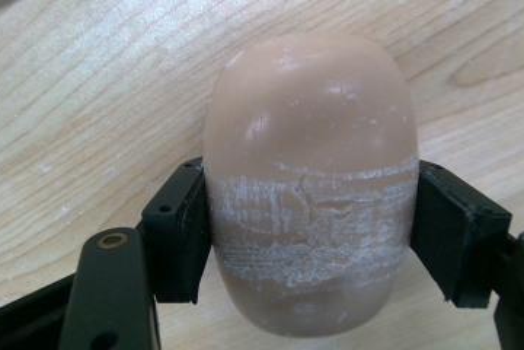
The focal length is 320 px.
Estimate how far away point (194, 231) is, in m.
0.071
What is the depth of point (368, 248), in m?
0.073
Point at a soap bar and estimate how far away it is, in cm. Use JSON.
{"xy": [312, 145], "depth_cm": 6.3}
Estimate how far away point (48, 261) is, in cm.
11.9
